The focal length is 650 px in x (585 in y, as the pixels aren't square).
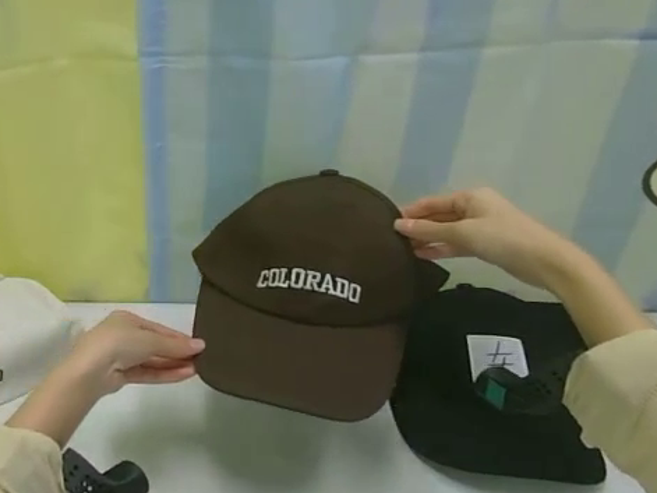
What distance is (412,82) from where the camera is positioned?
0.631 meters

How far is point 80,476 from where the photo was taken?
0.381 meters

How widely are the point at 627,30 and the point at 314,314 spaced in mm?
396

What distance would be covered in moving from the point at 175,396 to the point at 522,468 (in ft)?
0.996

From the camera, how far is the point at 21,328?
0.554 m

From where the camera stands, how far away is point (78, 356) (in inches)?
16.29

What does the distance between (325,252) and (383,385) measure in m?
0.118

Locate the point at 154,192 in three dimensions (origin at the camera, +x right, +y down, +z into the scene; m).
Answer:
(-0.170, -0.058, 0.642)

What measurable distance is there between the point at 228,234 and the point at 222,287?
0.057 meters

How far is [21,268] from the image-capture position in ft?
2.188

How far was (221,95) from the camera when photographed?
58.6 cm

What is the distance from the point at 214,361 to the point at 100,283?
0.248 metres

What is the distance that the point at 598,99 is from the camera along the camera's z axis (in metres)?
0.693

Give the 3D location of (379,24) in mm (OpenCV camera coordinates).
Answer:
(43, -210, 581)

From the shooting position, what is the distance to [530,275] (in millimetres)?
505

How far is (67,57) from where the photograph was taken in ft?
1.766

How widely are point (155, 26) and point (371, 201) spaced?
0.245 meters

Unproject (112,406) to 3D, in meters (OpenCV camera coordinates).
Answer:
(-0.202, 0.173, 0.612)
